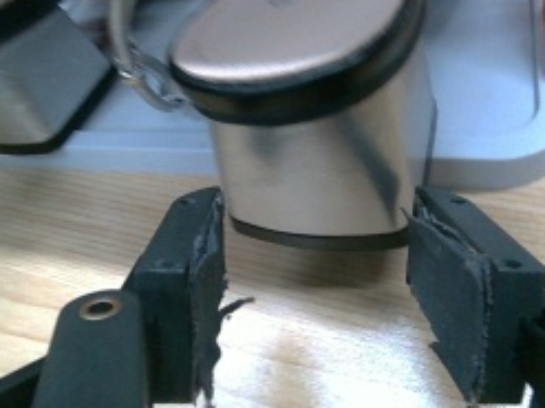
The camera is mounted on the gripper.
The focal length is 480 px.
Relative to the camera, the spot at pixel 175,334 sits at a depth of 7 cm.
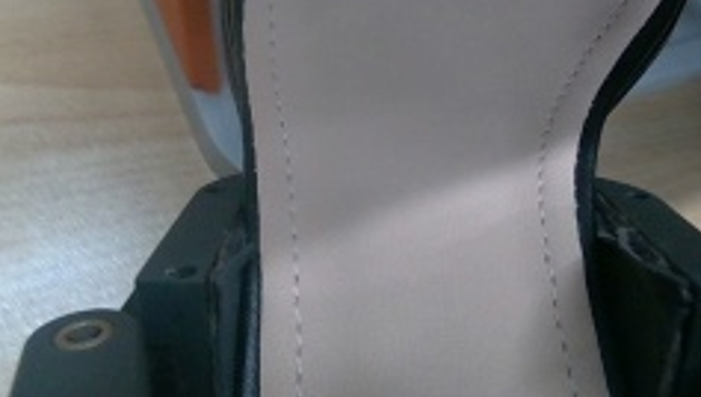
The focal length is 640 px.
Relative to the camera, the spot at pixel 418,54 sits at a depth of 9 cm.
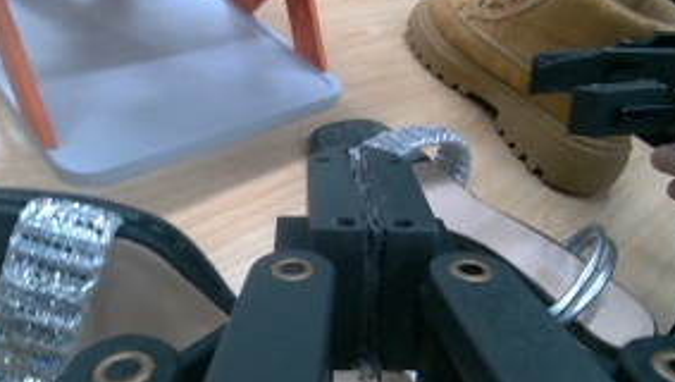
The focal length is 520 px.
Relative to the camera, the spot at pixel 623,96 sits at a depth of 24 cm.
